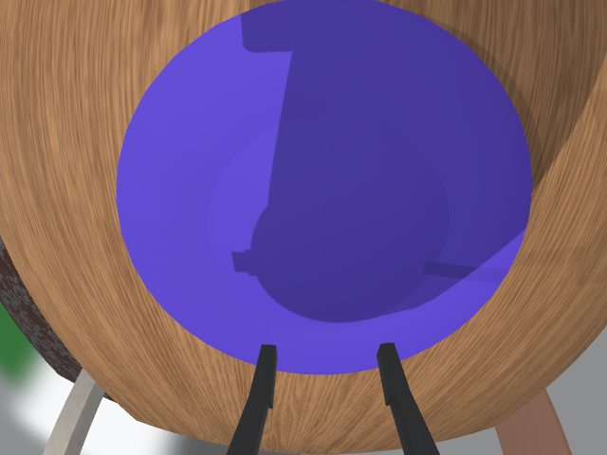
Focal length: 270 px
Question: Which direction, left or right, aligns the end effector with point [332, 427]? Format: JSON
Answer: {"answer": "right"}

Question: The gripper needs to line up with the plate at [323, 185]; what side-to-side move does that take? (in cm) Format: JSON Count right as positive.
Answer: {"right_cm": -0.2}

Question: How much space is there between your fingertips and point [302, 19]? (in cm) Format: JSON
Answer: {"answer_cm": 14.5}

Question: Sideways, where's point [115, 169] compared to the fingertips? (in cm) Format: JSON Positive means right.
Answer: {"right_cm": -13.2}

